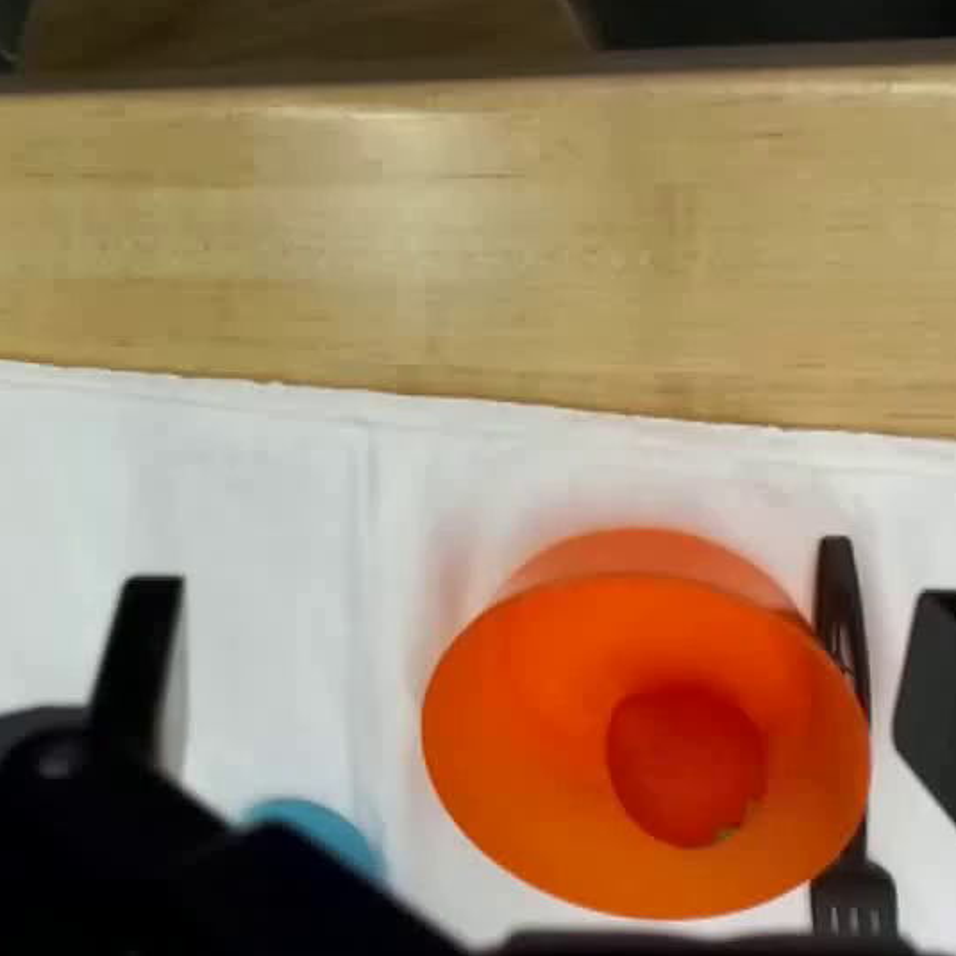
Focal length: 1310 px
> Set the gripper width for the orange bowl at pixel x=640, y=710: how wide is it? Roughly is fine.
roughly 12 cm
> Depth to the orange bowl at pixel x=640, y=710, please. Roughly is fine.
I'd say 39 cm.
